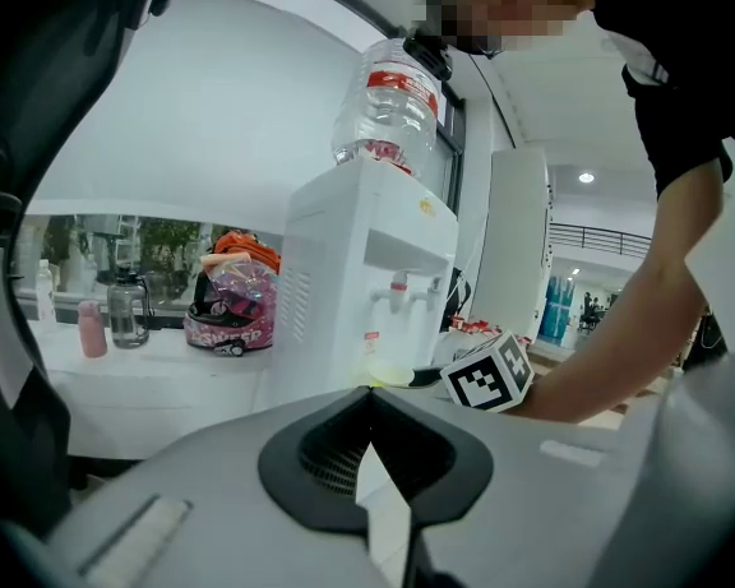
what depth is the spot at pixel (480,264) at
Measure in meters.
~1.214 meters.
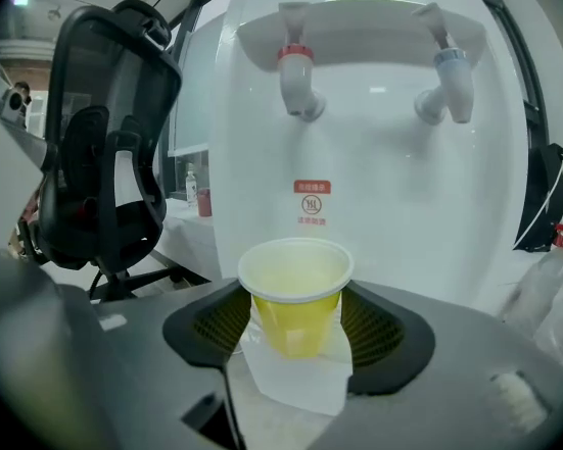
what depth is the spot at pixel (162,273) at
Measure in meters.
~0.823 meters.
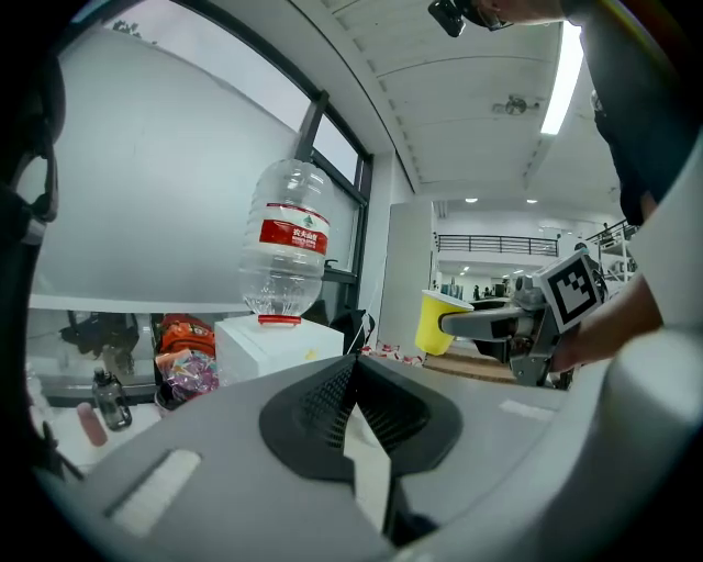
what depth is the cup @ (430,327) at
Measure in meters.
~0.190 meters.
